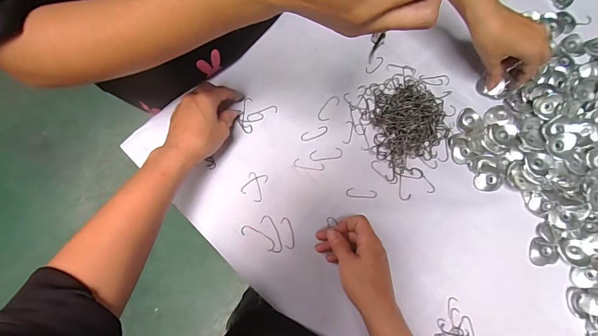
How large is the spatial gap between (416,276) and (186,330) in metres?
0.960

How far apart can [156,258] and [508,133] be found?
3.768ft

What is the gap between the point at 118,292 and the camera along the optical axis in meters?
0.281

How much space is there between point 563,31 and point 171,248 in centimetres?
121.1

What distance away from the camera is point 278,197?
44.1 centimetres

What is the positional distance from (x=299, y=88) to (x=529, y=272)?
0.394m

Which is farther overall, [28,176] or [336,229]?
[28,176]

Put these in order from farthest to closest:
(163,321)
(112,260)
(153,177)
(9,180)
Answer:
(9,180) → (163,321) → (153,177) → (112,260)

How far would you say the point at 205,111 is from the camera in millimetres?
374

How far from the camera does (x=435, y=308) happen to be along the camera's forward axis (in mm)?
411

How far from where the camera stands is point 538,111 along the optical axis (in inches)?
17.89

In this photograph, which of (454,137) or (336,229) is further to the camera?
(454,137)

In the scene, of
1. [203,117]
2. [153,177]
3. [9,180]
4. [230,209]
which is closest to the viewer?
[153,177]

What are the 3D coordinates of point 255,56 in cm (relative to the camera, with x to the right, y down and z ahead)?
(-6.5, -16.6, 48.7)

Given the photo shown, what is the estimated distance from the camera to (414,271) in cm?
41.9

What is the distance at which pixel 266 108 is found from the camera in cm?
47.1

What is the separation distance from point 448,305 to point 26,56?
1.650ft

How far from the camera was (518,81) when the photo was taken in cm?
44.9

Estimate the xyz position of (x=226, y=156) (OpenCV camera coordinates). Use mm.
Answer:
(-100, -15, 452)

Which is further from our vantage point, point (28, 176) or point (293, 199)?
point (28, 176)

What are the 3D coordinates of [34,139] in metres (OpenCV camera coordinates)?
(-1.093, -0.116, 1.346)

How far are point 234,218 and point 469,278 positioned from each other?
31.3cm

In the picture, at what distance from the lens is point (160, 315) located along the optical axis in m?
1.141
